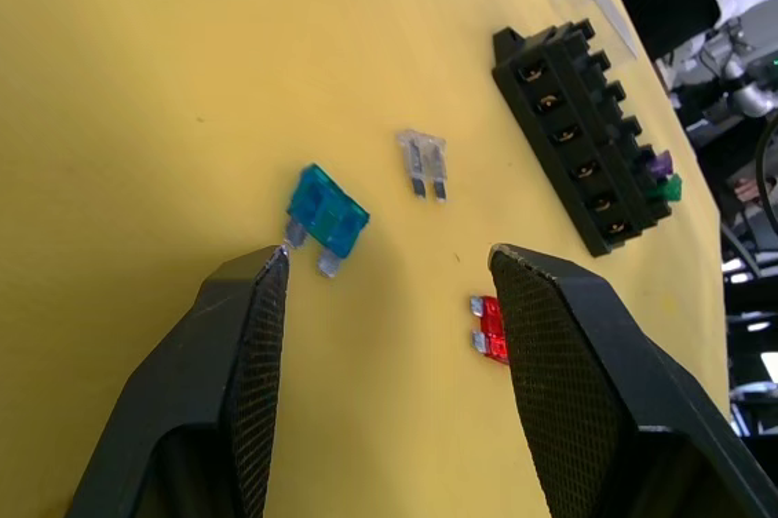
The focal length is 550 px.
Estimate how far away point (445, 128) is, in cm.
17.5
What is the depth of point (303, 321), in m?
0.106
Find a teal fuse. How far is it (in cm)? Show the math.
Position in the image: (324, 214)
Edges: (292, 196), (352, 246)
Apparent span = sqrt((352 - 292)**2 + (246 - 196)**2) = 78 px
Real span ~ 1.7 cm
Depth = focal length * real span / apparent span = 550 * 1.7 / 78 = 12.0 cm
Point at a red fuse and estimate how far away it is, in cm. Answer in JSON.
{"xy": [489, 339], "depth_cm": 14.4}
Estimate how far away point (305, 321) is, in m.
0.106
